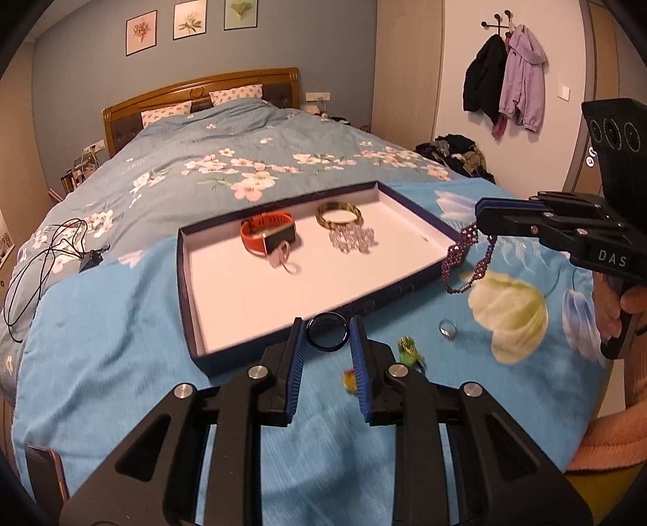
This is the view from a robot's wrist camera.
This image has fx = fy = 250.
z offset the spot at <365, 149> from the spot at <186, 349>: 0.793 m.
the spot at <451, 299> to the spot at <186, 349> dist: 0.252 m.
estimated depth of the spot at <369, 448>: 0.127 m.
